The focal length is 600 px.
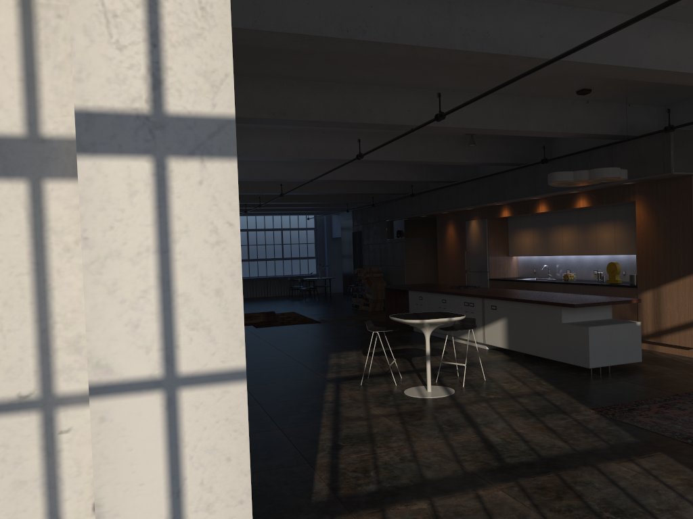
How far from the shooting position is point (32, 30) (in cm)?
160

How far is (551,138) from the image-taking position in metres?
12.3

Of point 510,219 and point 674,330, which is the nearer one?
point 674,330

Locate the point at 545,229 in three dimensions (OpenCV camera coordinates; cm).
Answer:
(371, -93, 1285)

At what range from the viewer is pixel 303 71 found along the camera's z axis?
7.27m

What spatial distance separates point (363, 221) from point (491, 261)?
7.07 metres

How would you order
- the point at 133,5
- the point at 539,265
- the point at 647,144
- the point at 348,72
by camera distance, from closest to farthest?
the point at 133,5, the point at 348,72, the point at 647,144, the point at 539,265

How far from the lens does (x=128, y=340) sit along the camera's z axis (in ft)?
5.17

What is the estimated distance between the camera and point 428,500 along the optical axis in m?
4.17

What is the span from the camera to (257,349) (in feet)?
37.0

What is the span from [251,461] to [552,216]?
368 inches

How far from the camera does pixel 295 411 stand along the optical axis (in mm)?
6704

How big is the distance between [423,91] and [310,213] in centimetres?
1759

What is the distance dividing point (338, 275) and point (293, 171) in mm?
13992

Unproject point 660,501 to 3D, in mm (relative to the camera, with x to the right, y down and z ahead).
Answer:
(1940, 1536, 4023)

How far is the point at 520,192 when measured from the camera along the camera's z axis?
11.9 metres

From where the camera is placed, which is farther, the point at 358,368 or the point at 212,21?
the point at 358,368

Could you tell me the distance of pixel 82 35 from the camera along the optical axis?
152cm

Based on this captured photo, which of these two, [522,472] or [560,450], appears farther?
[560,450]

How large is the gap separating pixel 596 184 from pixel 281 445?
23.0ft

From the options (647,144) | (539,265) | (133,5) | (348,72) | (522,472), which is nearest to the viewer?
(133,5)

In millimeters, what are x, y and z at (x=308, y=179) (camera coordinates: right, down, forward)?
(-1438, -2124, 13644)

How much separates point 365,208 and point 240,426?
18.5 m
